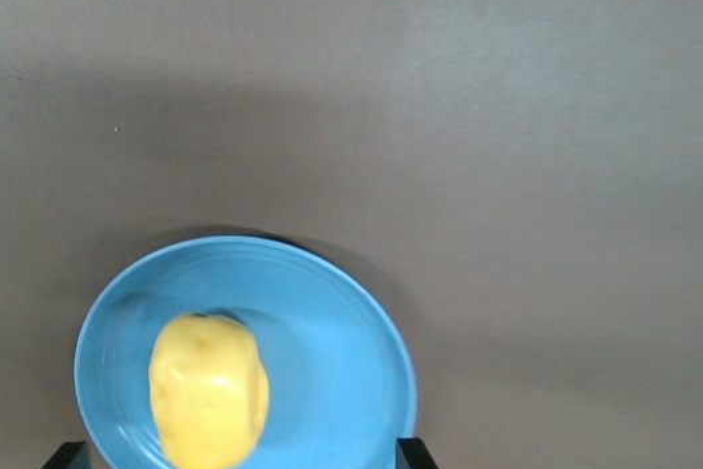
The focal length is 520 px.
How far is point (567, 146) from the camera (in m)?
0.261
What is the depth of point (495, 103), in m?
0.259
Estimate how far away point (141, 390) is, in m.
0.325
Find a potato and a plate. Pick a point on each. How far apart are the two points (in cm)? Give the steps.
Potato: at (209, 393), depth ≈ 26.6 cm
Plate: at (342, 382), depth ≈ 30.9 cm
Offset in the image plane ≈ 7.4 cm
Depth offset = 30.9 − 26.6 = 4.3 cm
Total distance = √(offset in the image plane² + depth offset²) = √(7.4² + 4.3²) = 8.6 cm
